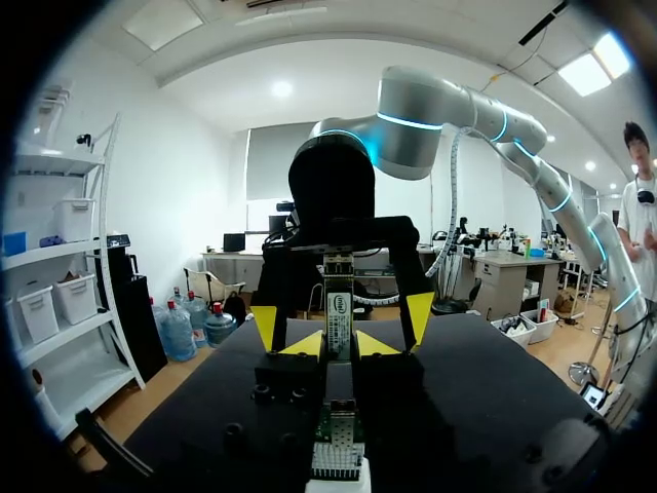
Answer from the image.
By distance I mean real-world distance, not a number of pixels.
### Measure how far point (205, 263) and point (394, 320) are from each other.
My estimate is 270 cm.

### In this image, is point (394, 320) over 140 cm away from the camera? Yes or no?
no

### how far between point (440, 157) and point (442, 271)
169 cm

### how far away is point (205, 263) from the camera in this shot
Around 247 cm.

### Need depth of point (271, 164) from the camera.
Maybe 289 cm.

### Point (422, 145) — depth?
Estimated at 25 cm.

